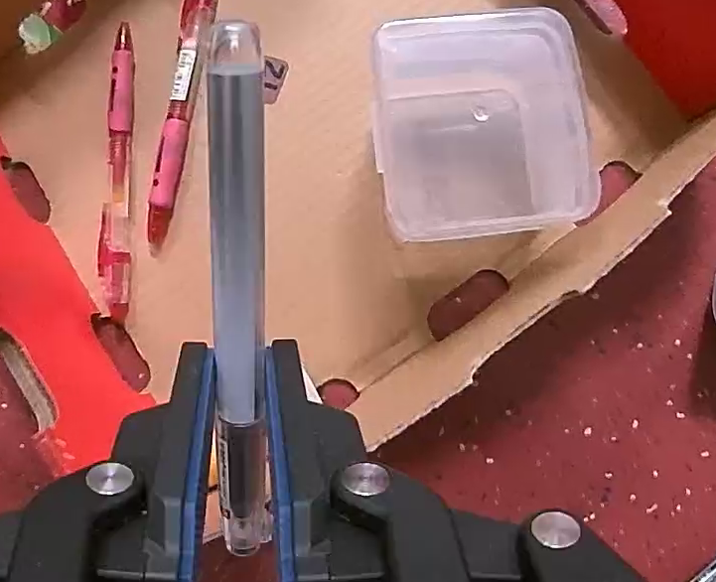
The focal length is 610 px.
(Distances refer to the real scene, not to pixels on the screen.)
Operator: Checking: how far is pixel column 549, row 363 from pixel column 501, row 365?
Robot: The Euclidean distance from pixel column 549, row 363 to pixel column 501, row 365 measures 21 mm.
Operator: What is the depth value of pixel column 534, row 453?
Robot: Pixel column 534, row 453 appears at a camera distance of 252 mm.
Operator: does pixel column 549, row 363 exceed 600 mm in distance from the camera
Yes or no?
Robot: no
Operator: What distance separates pixel column 534, row 453 from pixel column 464, row 42?
Robot: Pixel column 464, row 42 lies at a distance from pixel column 534, row 453 of about 170 mm.
Operator: I'd like the distance from the camera to pixel column 452, row 401.
Robot: From the viewpoint of this photo, pixel column 452, row 401 is 253 mm away.
